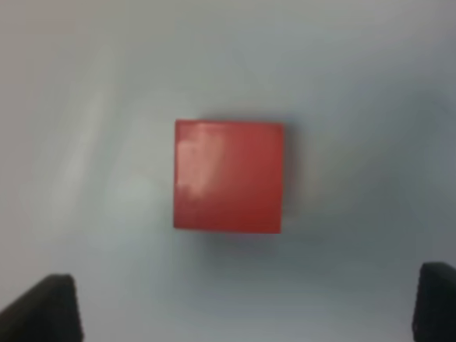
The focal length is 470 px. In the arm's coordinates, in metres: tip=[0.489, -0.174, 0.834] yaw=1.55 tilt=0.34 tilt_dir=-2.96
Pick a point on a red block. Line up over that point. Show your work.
Red block: pixel (228, 177)
Where the gripper would land: (248, 230)
Error right in the image ≈ -0.007 m
Error up in the image ≈ 0.027 m
Image right, in the arm's axes = (cos(yaw), sin(yaw)) = (cos(1.55), sin(1.55)) = (0.021, 1.000)
Image up, in the arm's axes = (-sin(yaw), cos(yaw)) = (-1.000, 0.021)
Move = error right × image right + error up × image up = -0.007 × (0.021, 1.000) + 0.027 × (-1.000, 0.021) = (-0.027, -0.006) m
New position = tip + move = (0.489, -0.174) + (-0.027, -0.006) = (0.462, -0.180) m
Length of the move = √((-0.027)² + (-0.006)²) = 0.028 m
Lined up before moving (within 0.02 m)? 0.028 ≥ 0.02, so no
